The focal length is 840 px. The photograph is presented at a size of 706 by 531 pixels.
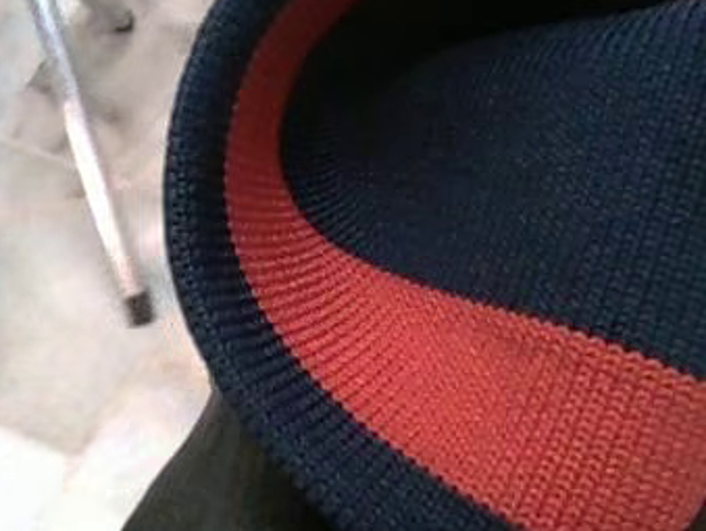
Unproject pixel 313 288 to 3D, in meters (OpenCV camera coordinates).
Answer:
(-0.003, 0.002, 0.064)

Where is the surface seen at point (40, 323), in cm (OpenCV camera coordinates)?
(-31.3, 5.9, 84.5)

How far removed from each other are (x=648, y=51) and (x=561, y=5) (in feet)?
0.05

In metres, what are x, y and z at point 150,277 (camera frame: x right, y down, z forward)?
(-0.206, 0.013, 0.859)

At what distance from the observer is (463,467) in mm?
56

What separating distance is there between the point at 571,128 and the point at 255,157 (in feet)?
0.08

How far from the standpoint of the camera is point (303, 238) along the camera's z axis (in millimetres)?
66

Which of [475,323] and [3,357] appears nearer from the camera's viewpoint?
[475,323]

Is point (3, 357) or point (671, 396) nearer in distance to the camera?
point (671, 396)

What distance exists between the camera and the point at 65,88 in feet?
2.53

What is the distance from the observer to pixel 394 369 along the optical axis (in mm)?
61

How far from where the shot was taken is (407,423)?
0.192 feet

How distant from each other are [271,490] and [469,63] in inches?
1.48

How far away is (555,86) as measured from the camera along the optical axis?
63 millimetres

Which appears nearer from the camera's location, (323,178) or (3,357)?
(323,178)

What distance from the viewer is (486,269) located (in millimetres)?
61

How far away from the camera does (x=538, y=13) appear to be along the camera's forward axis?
2.83 inches

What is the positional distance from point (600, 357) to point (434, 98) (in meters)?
0.03

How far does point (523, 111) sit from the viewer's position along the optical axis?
0.06 metres

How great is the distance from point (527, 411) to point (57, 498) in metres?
0.78
